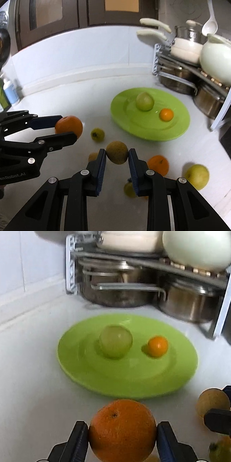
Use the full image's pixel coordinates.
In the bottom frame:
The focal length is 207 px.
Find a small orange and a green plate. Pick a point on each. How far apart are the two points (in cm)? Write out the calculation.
Small orange: pixel (157, 347), depth ≈ 31.0 cm
Green plate: pixel (91, 368), depth ≈ 29.4 cm
Difference across the image ≈ 10.3 cm
Depth difference = 31.0 - 29.4 = 1.6 cm
Straight-line distance = √(difference across the image² + depth difference²) = √(10.3² + 1.6²) = 10.4 cm
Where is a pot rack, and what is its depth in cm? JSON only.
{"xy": [191, 274], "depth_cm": 33.8}
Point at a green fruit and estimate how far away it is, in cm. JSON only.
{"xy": [115, 341], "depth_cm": 29.2}
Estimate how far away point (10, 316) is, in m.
0.405
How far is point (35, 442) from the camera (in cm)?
20.4
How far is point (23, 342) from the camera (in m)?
0.345
